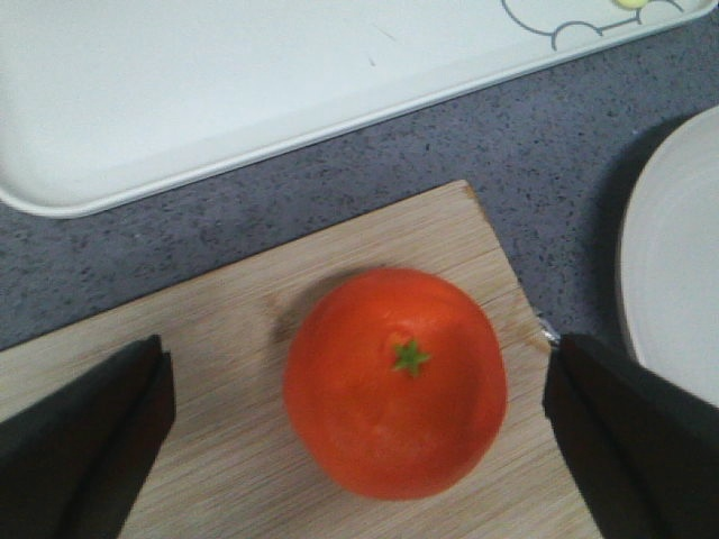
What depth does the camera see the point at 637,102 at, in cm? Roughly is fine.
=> 29 cm
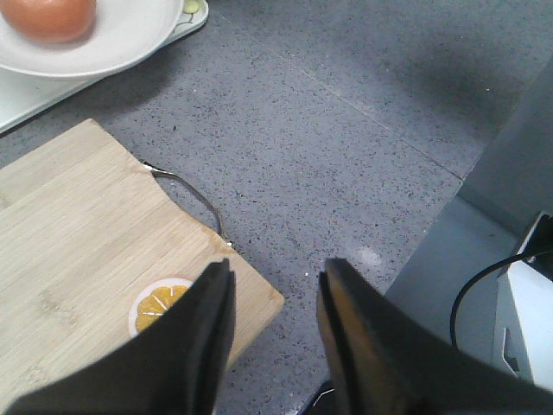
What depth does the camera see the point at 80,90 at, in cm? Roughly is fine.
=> 42 cm
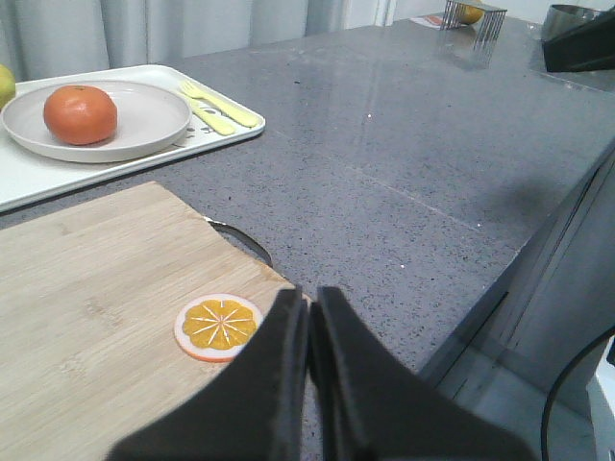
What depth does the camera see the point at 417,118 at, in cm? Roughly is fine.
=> 71 cm
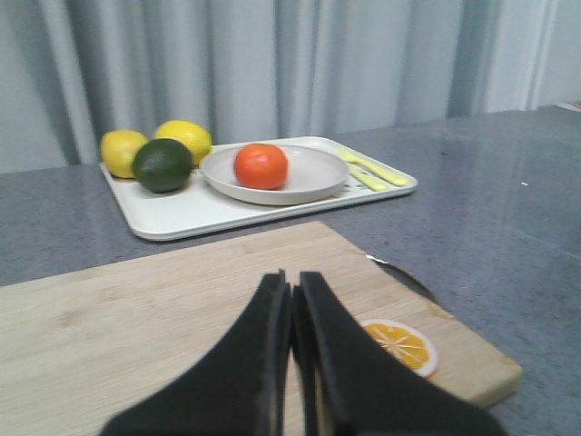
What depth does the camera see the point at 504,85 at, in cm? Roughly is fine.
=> 111 cm
